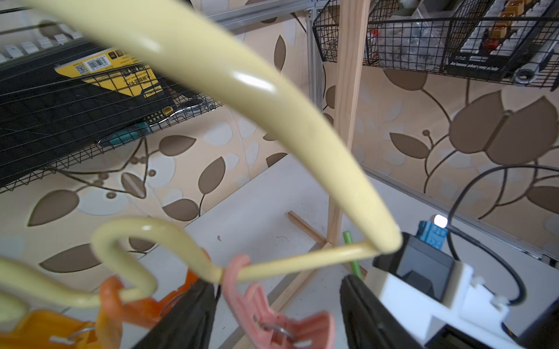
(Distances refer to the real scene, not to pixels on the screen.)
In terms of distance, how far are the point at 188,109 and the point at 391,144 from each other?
0.56 metres

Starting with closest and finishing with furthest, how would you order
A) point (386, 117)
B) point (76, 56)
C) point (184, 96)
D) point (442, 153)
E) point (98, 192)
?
1. point (76, 56)
2. point (184, 96)
3. point (98, 192)
4. point (442, 153)
5. point (386, 117)

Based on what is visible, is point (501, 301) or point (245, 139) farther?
point (245, 139)

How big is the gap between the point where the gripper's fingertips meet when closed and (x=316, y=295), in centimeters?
35.1

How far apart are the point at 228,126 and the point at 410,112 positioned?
48.9 centimetres

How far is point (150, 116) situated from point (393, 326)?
0.34 m

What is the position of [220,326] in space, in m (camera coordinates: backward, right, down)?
(-0.377, -0.114, 0.276)

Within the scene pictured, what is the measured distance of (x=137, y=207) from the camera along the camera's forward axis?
0.48 metres

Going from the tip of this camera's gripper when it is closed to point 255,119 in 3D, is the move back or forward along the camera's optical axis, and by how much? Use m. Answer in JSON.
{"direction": "back", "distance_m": 0.045}

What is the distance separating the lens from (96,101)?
22.7 cm

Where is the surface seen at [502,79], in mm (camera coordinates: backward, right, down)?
(-266, 306, -121)

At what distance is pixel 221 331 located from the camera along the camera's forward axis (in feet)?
1.21

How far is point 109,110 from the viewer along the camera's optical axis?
0.24 meters

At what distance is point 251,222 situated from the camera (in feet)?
1.77

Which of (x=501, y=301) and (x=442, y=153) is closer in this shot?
(x=501, y=301)

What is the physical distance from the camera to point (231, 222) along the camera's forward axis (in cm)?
54.8

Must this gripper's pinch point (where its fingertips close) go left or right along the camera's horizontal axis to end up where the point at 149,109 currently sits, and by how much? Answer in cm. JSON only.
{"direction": "left", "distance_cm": 17.6}

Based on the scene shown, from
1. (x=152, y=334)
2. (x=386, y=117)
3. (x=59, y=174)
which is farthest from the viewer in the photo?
(x=386, y=117)

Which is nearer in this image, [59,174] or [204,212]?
[59,174]

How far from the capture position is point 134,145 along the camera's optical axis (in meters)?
0.42

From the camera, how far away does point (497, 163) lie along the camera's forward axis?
42.7cm

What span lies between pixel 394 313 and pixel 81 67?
33.7 cm

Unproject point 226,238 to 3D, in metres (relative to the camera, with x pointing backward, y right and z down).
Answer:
(-0.514, -0.138, 0.158)

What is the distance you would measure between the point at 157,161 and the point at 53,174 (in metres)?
0.17

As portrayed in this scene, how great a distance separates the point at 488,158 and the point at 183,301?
624 millimetres

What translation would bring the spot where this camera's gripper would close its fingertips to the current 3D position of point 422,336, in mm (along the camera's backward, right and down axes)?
(-7, 76, 30)

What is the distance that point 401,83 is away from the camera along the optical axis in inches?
19.55
